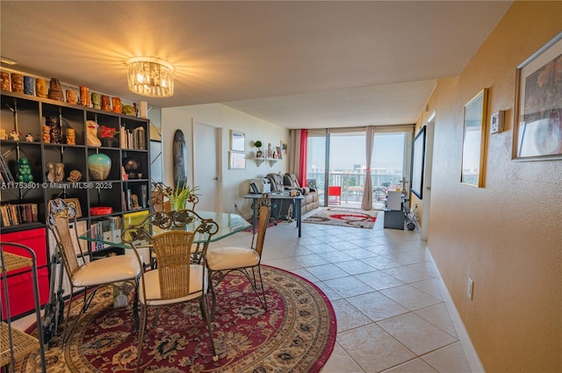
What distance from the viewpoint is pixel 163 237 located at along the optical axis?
148 cm

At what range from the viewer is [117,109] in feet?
9.54

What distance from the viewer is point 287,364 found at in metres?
1.60

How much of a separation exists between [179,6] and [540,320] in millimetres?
2155

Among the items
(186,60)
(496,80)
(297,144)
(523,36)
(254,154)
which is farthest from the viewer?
(297,144)

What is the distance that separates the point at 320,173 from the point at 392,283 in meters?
5.97

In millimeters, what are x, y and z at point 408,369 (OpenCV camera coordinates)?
(775, 1113, 1576)

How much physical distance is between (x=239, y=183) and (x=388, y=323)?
14.0 ft

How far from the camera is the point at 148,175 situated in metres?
3.28

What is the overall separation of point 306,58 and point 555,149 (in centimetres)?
161

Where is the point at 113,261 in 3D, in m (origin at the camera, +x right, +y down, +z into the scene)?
(-1.31, 0.59, 2.04)

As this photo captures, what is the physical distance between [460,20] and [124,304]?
318cm

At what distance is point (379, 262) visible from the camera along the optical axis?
3324 millimetres

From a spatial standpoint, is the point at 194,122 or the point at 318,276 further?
the point at 194,122

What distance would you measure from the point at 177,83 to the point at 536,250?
295 cm

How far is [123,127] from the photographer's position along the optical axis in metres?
3.01

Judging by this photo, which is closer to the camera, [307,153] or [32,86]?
[32,86]

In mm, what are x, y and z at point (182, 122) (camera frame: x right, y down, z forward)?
(-1606, -1042, 4227)

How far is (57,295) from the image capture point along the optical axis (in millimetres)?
1937

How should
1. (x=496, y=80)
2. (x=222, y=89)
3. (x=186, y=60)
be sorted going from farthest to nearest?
(x=222, y=89)
(x=186, y=60)
(x=496, y=80)

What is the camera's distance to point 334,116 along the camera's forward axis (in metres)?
6.03

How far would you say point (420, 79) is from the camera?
2.57 meters

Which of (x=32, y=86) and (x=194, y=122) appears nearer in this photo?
(x=32, y=86)
